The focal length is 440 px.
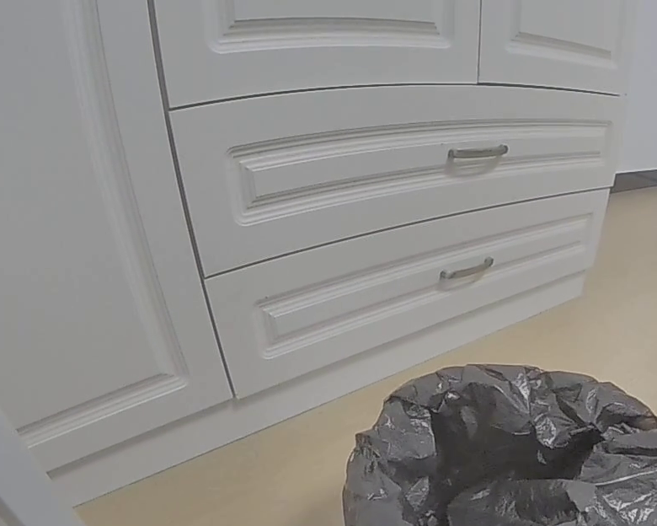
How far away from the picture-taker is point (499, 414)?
0.934ft

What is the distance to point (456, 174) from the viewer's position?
0.613 m

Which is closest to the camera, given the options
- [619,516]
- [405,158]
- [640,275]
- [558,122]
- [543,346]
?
[619,516]

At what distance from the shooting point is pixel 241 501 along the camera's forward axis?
502 millimetres

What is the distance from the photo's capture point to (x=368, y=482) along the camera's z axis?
24.3 centimetres

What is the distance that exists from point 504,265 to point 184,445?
59.5 centimetres

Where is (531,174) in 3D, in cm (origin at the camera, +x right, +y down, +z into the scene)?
(32.6, -15.8, 68.1)

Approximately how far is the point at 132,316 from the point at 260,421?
0.255 meters

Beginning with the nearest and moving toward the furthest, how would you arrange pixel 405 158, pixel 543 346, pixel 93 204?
pixel 93 204 < pixel 405 158 < pixel 543 346

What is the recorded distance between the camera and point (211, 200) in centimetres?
47.5

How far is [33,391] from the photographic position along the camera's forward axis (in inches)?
17.23

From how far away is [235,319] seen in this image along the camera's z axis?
21.07 inches

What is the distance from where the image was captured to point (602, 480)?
0.212 meters

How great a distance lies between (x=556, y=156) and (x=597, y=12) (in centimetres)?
26.3

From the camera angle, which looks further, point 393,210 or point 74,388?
point 393,210

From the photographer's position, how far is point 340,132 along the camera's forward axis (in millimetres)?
515

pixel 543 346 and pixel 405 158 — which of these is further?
pixel 543 346

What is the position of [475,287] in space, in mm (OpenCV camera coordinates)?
(248, 36, 719)

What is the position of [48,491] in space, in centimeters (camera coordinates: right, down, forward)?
(-13.6, 9.8, 16.8)

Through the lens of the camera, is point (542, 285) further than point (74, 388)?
Yes

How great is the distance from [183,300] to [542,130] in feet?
1.933

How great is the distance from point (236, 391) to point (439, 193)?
390 millimetres

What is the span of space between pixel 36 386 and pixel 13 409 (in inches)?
1.68
